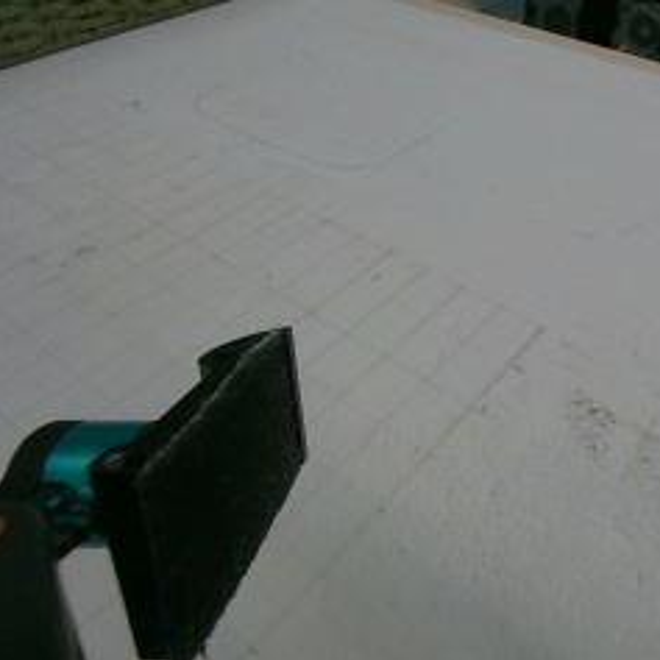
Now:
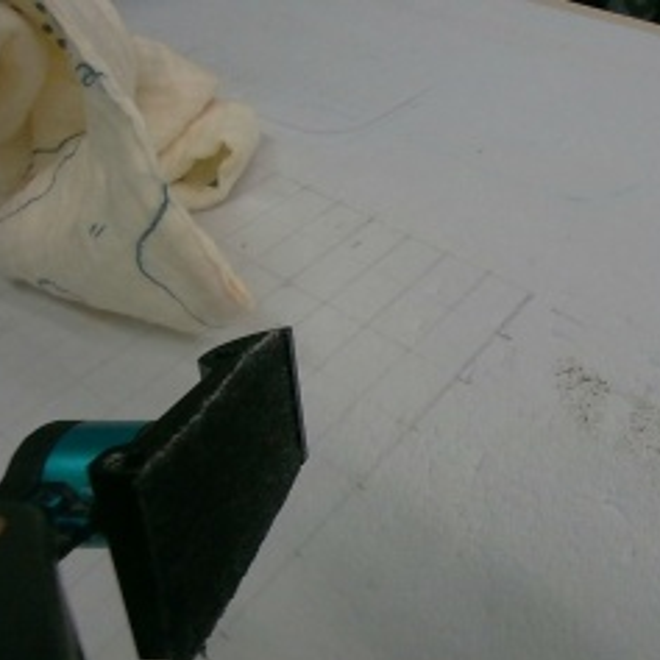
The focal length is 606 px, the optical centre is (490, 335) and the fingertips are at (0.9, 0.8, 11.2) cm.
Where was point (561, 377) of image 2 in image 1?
[570, 408]
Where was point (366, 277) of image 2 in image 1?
[385, 308]
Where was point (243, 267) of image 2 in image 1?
[268, 298]
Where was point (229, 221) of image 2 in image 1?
[254, 252]
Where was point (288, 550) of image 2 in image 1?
[313, 570]
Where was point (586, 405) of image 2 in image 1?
[594, 435]
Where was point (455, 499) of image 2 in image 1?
[470, 525]
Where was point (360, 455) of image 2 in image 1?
[381, 480]
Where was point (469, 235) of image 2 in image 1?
[482, 269]
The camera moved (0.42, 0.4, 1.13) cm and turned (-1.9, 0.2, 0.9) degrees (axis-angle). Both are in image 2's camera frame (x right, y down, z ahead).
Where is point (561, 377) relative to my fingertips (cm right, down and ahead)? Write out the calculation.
In image 1: (570, 408)
Lens distortion: small
With the camera's turn undone = (570, 408) rotated by (1.9, -0.2, -0.9) degrees = (569, 386)
Disparity in y = 386 - 377 = 9 px, too small to triangulate
Depth ~ 20.0 cm
Right of the camera = (x - centre x) * depth / focal length = (561 - 490) * 20.0 / 606 = 2.3 cm
Down from the camera = (y - centre y) * depth / focal length = (377 - 335) * 20.0 / 606 = 1.4 cm
Offset = (right, down, depth) - fingertips = (2.3, 1.4, 20.0) - (0.9, 0.8, 11.2) = (1.4, 0.6, 8.8) cm
Would closing now pinch that exact spot? no
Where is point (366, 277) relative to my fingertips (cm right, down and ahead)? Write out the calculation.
In image 1: (385, 308)
Lens distortion: small
With the camera's turn undone = (385, 308) rotated by (1.9, -0.2, -0.9) degrees = (382, 289)
Disparity in x = 382 - 366 = 16 px
Pixels from centre = 382 - 490 = -108 px
Depth = (focal length * move right - pixels from centre * move ahead) / disparity = (606 * 0.42 - (-108) * 1.13) / 16 = (254.52 - (-122.04)) / 16 = 376.56 / 16 = 23.5 cm
Right of the camera = (x - centre x) * depth / focal length = (366 - 490) * 23.5 / 606 = -4.8 cm
Down from the camera = (y - centre y) * depth / focal length = (277 - 335) * 23.5 / 606 = -2.2 cm
Offset = (right, down, depth) - fingertips = (-4.8, -2.2, 23.5) - (0.9, 0.8, 11.2) = (-5.7, -3.0, 12.3) cm
Would closing now pinch that exact spot? no
